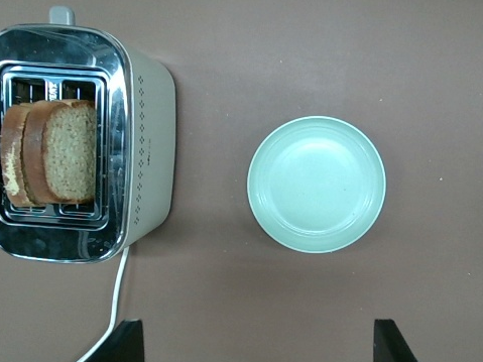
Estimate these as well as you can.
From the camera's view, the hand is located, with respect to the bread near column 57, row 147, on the right.
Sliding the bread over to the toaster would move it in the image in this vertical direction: up.
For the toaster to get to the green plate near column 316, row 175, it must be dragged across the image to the right.
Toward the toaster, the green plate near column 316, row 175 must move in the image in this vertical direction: up.
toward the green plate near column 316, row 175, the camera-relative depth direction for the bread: farther
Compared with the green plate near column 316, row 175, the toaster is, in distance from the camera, closer.
